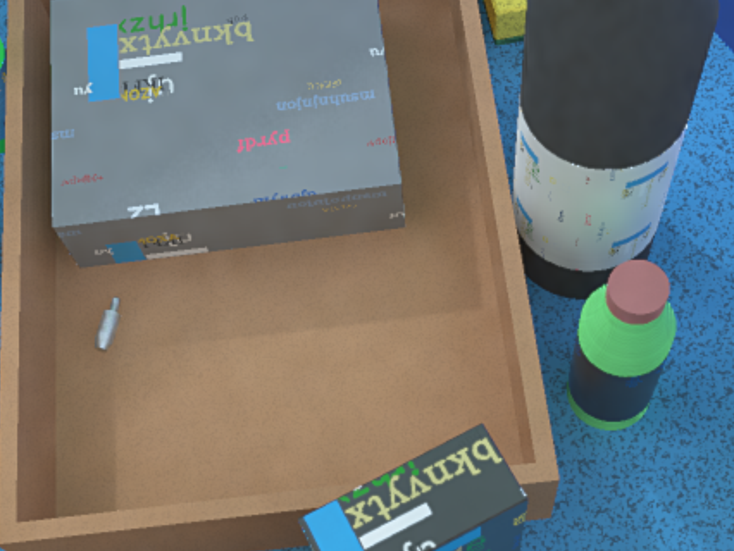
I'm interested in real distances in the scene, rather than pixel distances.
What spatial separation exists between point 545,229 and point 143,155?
0.249m

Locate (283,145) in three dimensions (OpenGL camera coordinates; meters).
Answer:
(-0.051, 0.079, -0.773)

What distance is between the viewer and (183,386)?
0.775m

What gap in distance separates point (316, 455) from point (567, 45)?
0.975 ft

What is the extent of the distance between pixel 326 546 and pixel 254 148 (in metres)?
0.317

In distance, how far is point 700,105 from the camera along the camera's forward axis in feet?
2.758

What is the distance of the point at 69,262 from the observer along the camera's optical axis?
0.819 m

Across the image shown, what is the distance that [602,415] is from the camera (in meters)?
0.727

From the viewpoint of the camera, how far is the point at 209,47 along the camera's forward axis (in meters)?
0.806

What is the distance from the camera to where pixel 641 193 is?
677 millimetres

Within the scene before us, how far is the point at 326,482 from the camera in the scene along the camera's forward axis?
741 millimetres

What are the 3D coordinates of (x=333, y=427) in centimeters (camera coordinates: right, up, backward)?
(-2.0, -9.2, -75.6)

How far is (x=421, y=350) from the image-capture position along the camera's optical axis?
774 mm
